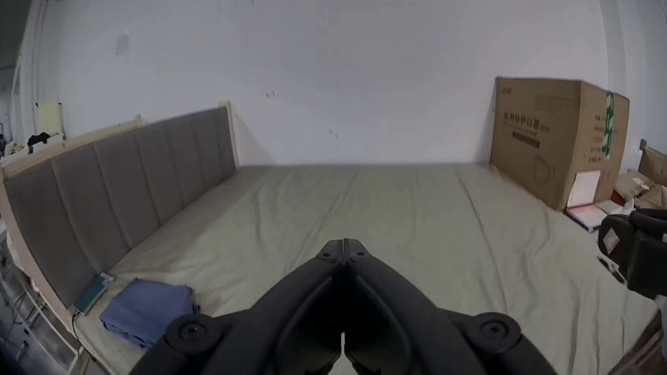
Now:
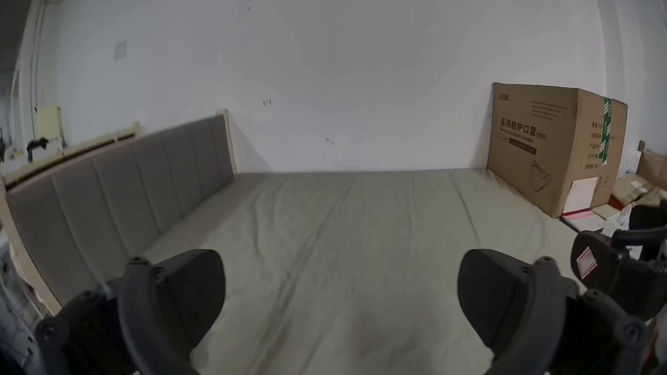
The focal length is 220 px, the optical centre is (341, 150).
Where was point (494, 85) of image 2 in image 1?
[498, 79]
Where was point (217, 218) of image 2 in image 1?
[219, 208]
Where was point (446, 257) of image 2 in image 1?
[452, 246]
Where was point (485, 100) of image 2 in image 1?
[488, 95]
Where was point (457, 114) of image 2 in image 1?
[461, 108]
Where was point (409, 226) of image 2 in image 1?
[414, 216]
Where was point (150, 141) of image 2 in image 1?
[153, 128]
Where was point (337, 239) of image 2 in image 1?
[342, 229]
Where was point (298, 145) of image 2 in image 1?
[301, 138]
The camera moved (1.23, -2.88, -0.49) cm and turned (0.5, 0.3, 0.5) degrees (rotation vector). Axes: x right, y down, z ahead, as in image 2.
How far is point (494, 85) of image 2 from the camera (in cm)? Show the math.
Same point in image 1: (498, 79)
Lens distortion: too large to triangulate
Depth by eye: about 100.9 cm
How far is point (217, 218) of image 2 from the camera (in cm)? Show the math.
Same point in image 1: (219, 208)
Lens distortion: too large to triangulate
Depth by eye: about 73.9 cm
